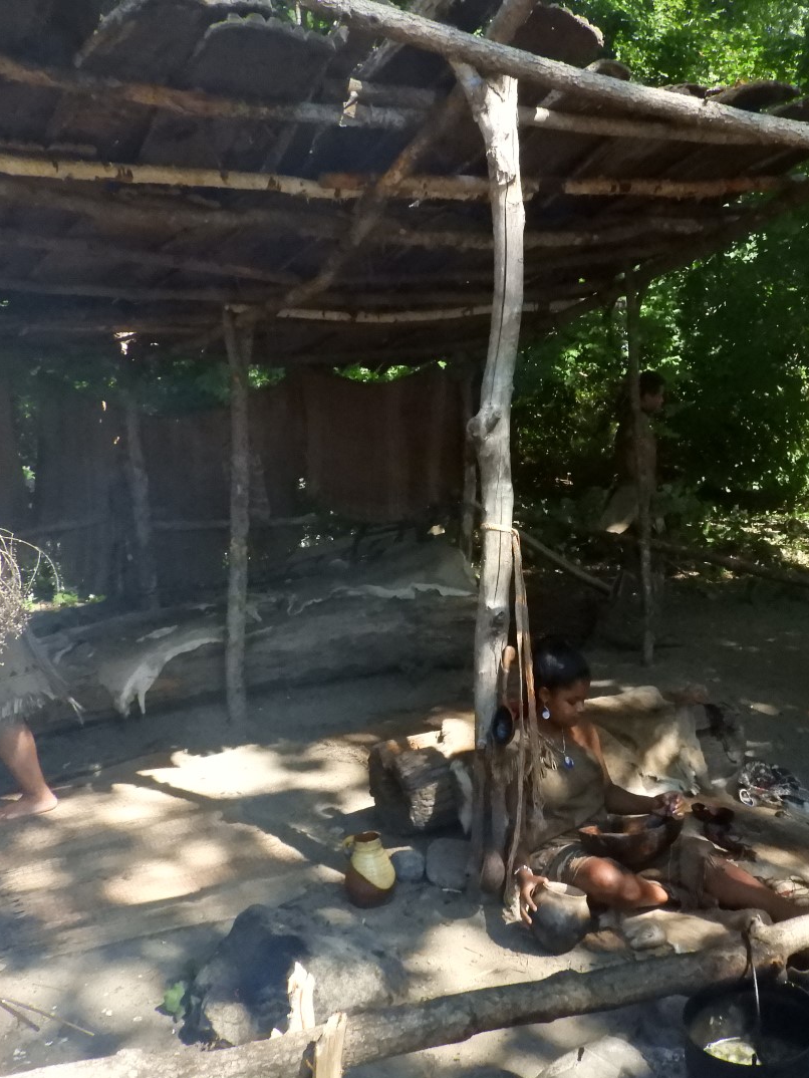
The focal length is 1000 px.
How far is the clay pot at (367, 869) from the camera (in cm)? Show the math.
Opposite edges: (370, 830), (370, 907)
Physical size ≈ 24.3 cm
Apparent size = 907 − 830 = 77 px
Depth = focal length × physical size ÷ apparent size = 1000 × 24.3 ÷ 77 = 315.6 cm
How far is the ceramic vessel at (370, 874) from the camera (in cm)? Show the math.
Opposite edges: (370, 830), (370, 907)
Physical size ≈ 24.2 cm
Apparent size = 907 − 830 = 77 px
Depth = focal length × physical size ÷ apparent size = 1000 × 24.2 ÷ 77 = 314.3 cm
